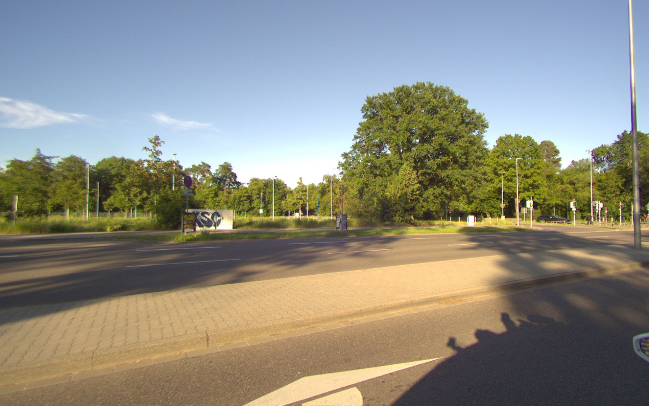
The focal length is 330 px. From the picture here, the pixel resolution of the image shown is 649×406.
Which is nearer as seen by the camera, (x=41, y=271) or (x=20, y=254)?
(x=41, y=271)

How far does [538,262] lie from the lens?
8.25 m

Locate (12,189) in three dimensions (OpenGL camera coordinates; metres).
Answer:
(-18.67, 0.92, -19.76)

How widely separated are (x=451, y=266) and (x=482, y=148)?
47.0 metres

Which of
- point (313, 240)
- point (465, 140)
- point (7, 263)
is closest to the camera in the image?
point (7, 263)

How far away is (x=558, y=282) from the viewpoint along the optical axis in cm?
671

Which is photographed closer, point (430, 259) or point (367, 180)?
point (430, 259)

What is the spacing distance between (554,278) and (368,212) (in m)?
26.3

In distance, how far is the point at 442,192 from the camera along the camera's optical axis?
56035 millimetres

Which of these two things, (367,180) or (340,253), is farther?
(367,180)

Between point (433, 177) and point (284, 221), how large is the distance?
32.2 m

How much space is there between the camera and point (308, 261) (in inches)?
355

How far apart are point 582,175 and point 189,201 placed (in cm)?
8826

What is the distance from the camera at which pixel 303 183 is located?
5106 centimetres

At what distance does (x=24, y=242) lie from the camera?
43.3ft

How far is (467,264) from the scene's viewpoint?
25.6ft

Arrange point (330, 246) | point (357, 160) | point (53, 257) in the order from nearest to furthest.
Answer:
point (53, 257) < point (330, 246) < point (357, 160)

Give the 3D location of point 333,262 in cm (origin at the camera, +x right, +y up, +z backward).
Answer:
(17, -145, -877)

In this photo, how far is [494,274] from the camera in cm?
682

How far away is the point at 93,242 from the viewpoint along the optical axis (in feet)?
44.5

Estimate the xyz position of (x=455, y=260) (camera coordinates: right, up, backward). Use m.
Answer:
(3.22, -1.33, -8.32)

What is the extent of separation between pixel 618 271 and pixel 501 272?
3631 millimetres

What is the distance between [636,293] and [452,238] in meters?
10.5
